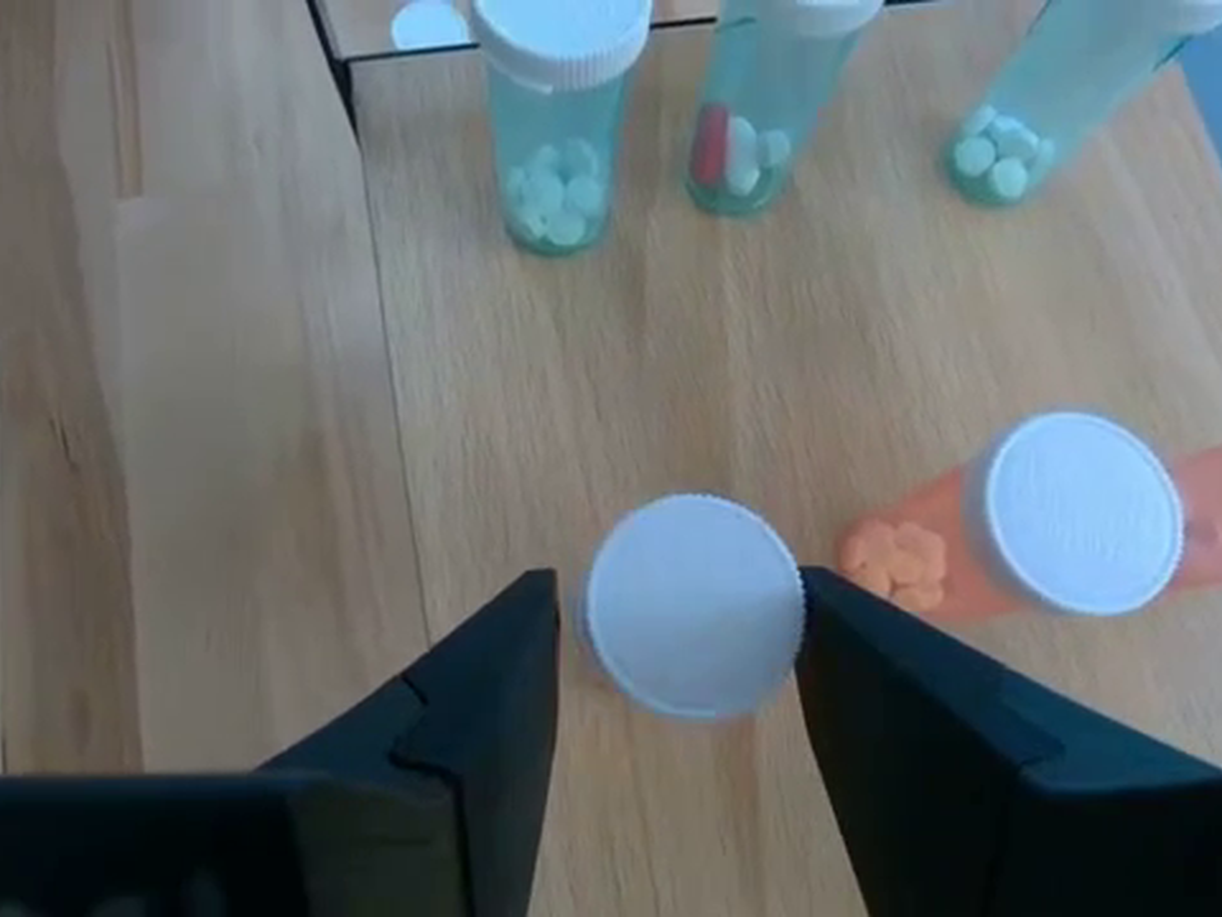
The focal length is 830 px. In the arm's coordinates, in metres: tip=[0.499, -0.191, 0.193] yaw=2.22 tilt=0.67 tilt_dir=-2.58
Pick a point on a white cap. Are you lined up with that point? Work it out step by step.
White cap: at (691, 602)
Going straight down, the gripper lands at: (688, 599)
Gap right in the image ≈ -0.001 m
Gap up in the image ≈ -0.002 m
Image right, in the arm's axes = (cos(yaw), sin(yaw)) = (cos(2.22), sin(2.22)) = (-0.605, 0.797)
Image up, in the arm's axes = (-sin(yaw), cos(yaw)) = (-0.797, -0.605)
Move = gap right · image right + gap up · image up = -0.001 · (-0.605, 0.797) + (-0.002) · (-0.797, -0.605) = (0.002, 0.000) m
Target = tip + move = (0.499, -0.191) + (0.002, 0.000) = (0.501, -0.191) m
Length of the move = √(0.002² + 0.000²) = 0.002 m
Lined up (within 0.02 m)? 0.002 < 0.02, so yes
